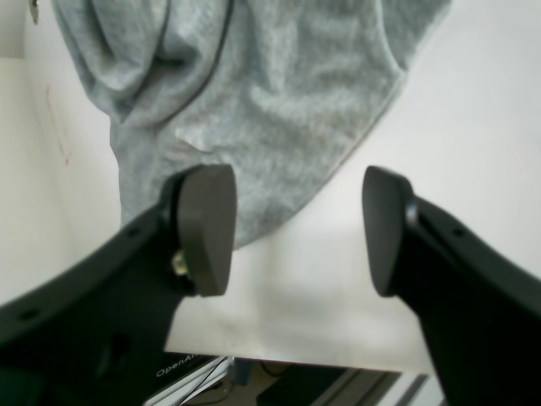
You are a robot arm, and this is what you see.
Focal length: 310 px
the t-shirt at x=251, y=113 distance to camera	18.0 cm
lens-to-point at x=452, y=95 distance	11.8 cm
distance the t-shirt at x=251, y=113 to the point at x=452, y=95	10.4 cm
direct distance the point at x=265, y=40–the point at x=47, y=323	14.4 cm
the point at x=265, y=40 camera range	15.2 cm
